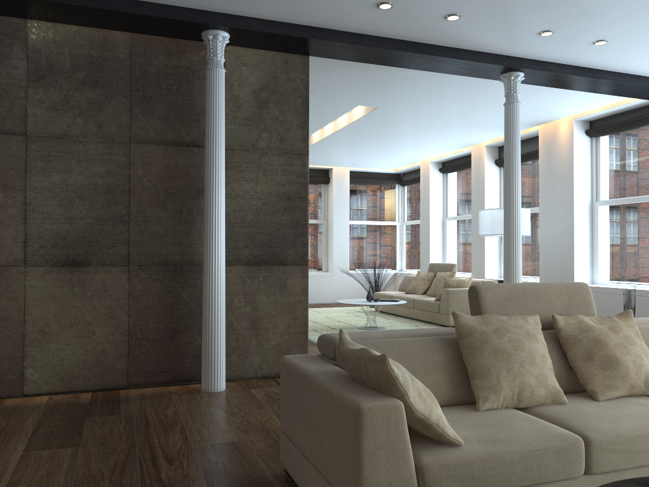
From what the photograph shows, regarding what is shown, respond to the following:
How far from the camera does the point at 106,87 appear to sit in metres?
4.53

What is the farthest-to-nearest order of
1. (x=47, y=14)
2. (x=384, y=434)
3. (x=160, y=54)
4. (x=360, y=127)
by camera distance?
(x=360, y=127) → (x=160, y=54) → (x=47, y=14) → (x=384, y=434)

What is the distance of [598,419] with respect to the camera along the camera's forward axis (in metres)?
2.44

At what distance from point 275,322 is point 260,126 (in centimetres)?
174

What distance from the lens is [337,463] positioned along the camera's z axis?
2.09 metres

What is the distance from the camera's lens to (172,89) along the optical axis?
471 cm

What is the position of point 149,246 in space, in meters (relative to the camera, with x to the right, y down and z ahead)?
(-1.44, 0.02, 4.63)

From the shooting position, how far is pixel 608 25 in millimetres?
4637

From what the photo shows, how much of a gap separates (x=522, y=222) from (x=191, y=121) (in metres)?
4.83

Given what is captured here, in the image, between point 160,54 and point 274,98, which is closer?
point 160,54

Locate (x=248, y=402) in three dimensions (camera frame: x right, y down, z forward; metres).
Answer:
(-0.57, 1.18, 4.17)

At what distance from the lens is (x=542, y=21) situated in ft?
15.0

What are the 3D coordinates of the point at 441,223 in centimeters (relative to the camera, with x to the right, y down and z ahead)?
(242, -41, 1163)

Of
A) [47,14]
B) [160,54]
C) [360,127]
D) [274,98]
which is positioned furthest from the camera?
[360,127]

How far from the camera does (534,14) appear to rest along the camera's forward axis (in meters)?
4.45

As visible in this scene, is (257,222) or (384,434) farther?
(257,222)

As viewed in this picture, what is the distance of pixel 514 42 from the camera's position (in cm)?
502

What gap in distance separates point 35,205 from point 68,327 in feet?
3.22

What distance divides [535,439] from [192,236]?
329 centimetres

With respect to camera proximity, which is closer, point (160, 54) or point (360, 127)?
point (160, 54)

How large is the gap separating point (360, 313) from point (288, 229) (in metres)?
5.42

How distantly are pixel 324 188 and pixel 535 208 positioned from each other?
5038 millimetres

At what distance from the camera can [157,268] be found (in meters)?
4.64
